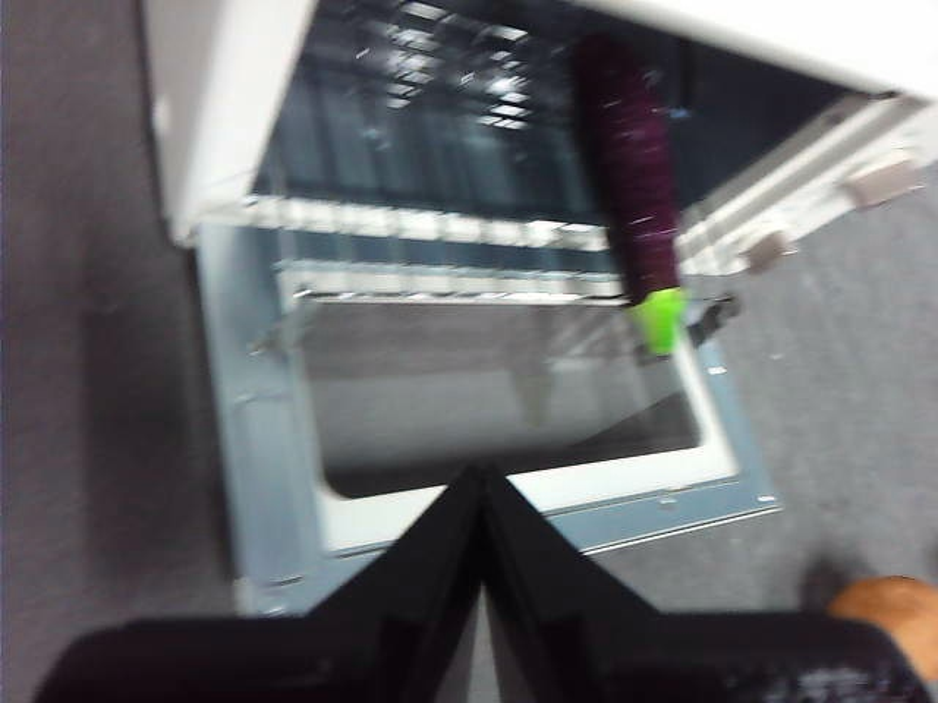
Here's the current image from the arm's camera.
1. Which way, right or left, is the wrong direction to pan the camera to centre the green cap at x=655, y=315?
Left.
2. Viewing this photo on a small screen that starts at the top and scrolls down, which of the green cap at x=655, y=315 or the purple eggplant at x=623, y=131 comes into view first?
The purple eggplant.
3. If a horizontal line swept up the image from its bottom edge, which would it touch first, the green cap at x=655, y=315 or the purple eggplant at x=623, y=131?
The green cap.
